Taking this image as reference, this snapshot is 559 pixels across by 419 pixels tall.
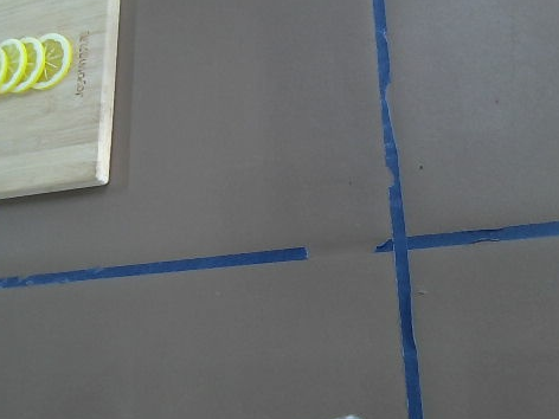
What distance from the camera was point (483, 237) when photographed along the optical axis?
1.291ft

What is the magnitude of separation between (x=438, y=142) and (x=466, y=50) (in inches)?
3.09

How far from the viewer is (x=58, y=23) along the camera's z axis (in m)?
0.553

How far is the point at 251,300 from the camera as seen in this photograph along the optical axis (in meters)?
0.434

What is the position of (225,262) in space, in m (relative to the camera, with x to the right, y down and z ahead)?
(-0.044, 0.043, 0.449)

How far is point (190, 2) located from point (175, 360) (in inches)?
13.13

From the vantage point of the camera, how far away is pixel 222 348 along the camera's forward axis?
430mm

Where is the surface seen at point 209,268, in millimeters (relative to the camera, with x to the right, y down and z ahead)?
(-58, 49, 452)

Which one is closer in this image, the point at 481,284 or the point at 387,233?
the point at 481,284

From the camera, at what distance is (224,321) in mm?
436

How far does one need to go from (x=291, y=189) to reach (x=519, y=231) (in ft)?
0.567

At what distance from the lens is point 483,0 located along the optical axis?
1.442 ft

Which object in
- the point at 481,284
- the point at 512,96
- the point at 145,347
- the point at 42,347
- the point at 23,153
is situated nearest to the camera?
the point at 481,284

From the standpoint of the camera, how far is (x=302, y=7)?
49.0 centimetres

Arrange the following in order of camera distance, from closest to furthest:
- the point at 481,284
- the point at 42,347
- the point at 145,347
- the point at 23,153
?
the point at 481,284 → the point at 145,347 → the point at 42,347 → the point at 23,153

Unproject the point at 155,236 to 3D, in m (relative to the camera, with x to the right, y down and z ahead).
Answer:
(-0.108, 0.023, 0.475)

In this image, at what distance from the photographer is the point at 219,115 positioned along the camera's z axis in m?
0.487

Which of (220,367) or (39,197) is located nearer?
(220,367)

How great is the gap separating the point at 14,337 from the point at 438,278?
37.3 cm

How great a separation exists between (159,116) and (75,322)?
7.86 inches

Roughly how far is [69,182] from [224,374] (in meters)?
0.226

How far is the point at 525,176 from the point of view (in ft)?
1.299

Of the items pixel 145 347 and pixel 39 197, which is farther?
pixel 39 197
